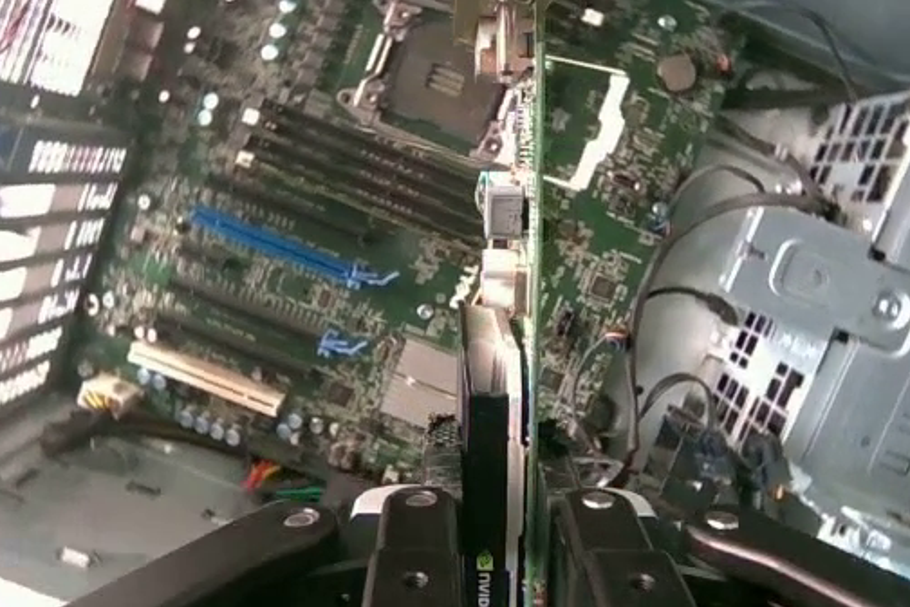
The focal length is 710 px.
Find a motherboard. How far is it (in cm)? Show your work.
Pixel: (289, 273)
Opposite edges: (117, 89), (646, 262)
Size in the image = sqrt((646 - 117)^2 + (262 - 89)^2) = 557 px
Physical size ≈ 29.9 cm
Distance = focal length * physical size / size in the image = 710 * 29.9 / 557 = 38.1 cm
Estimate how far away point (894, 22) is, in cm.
31.4
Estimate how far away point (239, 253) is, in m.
0.390
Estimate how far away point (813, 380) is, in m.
0.317
